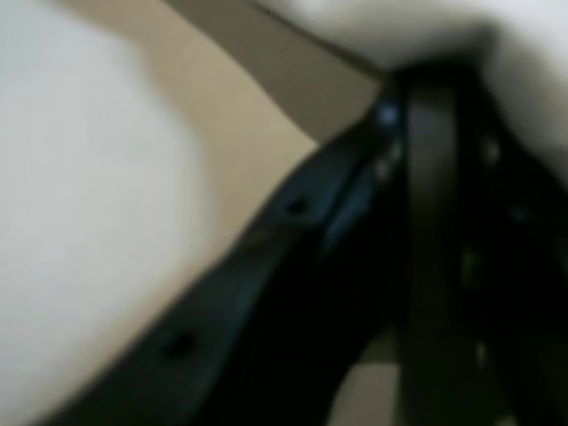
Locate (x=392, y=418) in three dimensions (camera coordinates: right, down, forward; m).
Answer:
(0.020, 0.037, 0.115)

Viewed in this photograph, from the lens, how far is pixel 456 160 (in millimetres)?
99

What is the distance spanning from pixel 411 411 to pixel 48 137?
83 mm

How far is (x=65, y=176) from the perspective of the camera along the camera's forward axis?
12.6 cm

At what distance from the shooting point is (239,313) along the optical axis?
7.2 centimetres

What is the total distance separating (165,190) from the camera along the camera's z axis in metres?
0.12

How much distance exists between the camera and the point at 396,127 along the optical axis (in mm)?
100

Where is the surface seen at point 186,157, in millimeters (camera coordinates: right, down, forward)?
(-18, -11, 125)

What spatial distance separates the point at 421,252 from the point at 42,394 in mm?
73

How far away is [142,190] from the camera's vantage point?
0.12m

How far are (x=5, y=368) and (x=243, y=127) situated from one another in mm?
59

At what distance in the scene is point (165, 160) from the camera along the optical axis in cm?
12.5

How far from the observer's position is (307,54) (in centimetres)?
12.0

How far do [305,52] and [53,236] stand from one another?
5.7 centimetres

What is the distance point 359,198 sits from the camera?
0.296ft

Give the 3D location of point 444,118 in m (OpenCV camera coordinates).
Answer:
(0.027, -0.016, 0.100)

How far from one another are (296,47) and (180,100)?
0.079 feet
